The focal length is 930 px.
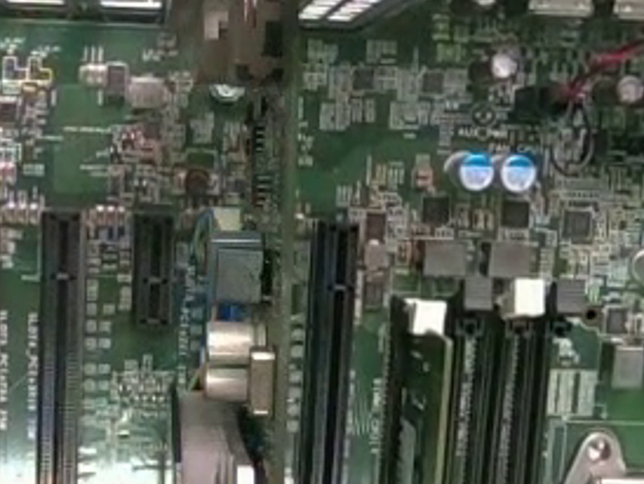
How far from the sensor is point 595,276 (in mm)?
229

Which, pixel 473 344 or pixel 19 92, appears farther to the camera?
pixel 473 344

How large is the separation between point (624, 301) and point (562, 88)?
0.06 m

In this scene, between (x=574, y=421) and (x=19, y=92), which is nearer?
(x=19, y=92)

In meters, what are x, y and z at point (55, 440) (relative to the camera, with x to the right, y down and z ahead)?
(-0.062, 0.046, 0.208)

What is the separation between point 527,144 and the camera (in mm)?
223

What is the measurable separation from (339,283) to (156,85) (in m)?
0.06

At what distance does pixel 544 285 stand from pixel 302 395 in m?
0.06

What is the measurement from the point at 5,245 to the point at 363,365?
0.09m

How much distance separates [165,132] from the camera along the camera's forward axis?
20.8cm

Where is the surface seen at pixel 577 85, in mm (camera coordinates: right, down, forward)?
(51, -32, 200)

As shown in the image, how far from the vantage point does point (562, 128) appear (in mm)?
224

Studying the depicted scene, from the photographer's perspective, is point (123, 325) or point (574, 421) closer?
point (123, 325)

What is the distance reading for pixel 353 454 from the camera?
0.724 feet

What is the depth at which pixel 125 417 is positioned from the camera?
0.21 m

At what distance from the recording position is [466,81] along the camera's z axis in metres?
0.22

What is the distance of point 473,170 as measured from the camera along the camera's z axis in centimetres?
21.2

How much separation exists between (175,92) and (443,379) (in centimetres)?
8.5

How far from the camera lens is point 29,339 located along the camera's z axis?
205mm

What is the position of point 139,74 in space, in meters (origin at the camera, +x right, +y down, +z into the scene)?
(-0.041, -0.038, 0.206)

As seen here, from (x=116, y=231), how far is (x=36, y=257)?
19 millimetres
